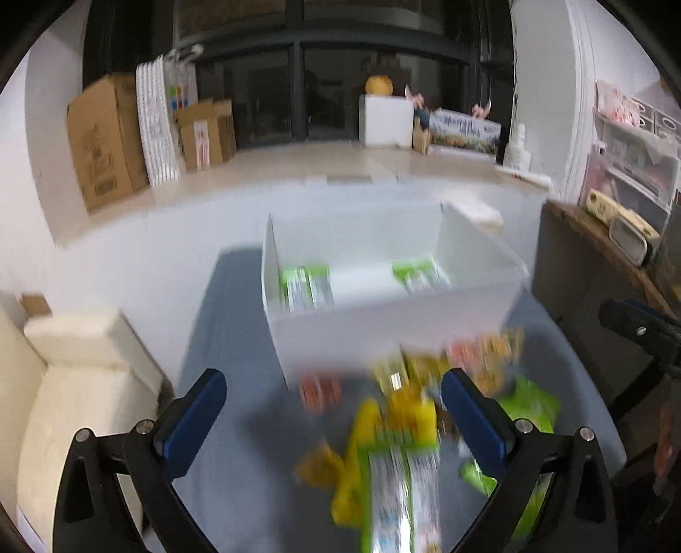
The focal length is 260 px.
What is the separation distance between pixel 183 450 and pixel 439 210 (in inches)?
17.48

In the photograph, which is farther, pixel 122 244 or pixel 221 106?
pixel 221 106

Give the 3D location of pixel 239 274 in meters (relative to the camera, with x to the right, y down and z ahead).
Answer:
(-0.172, -0.036, 0.447)

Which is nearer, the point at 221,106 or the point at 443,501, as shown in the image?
the point at 443,501

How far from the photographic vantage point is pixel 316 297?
0.371 m

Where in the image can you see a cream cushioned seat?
(72, 396)

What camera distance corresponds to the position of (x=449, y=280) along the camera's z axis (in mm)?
398

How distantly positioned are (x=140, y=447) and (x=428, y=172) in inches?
24.55

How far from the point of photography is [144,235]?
45.5cm

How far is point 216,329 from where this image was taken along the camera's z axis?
13.51 inches

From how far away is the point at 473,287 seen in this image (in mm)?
230

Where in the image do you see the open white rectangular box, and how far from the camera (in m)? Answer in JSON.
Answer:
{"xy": [396, 336], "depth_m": 0.253}

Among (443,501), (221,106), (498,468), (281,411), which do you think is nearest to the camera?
(498,468)

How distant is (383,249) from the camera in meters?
0.423

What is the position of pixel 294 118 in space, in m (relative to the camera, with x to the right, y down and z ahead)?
(-0.151, -0.646, 0.797)

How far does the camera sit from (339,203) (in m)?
0.488

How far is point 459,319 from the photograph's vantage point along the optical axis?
0.849ft

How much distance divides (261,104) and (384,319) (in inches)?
37.34

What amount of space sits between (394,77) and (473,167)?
503mm
